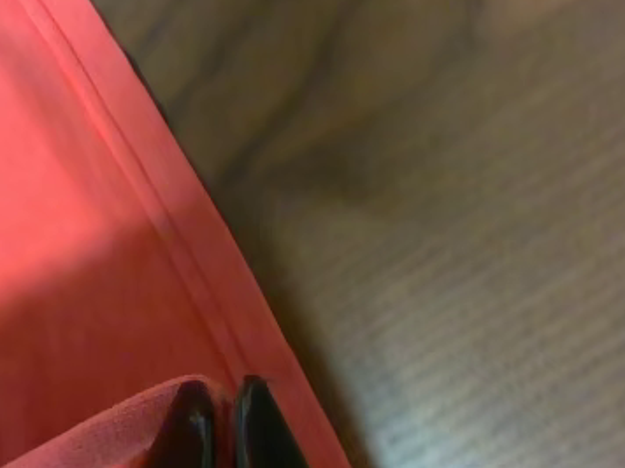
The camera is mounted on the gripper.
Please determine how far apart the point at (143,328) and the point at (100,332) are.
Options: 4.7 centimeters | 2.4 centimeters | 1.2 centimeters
1.2 centimeters

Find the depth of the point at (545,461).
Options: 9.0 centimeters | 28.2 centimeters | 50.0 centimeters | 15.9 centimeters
15.9 centimeters

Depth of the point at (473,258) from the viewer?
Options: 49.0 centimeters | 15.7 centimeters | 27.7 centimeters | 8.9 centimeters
15.7 centimeters

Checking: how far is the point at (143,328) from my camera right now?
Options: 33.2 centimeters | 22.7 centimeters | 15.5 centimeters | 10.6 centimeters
15.5 centimeters

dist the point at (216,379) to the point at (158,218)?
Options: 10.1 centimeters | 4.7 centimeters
4.7 centimeters

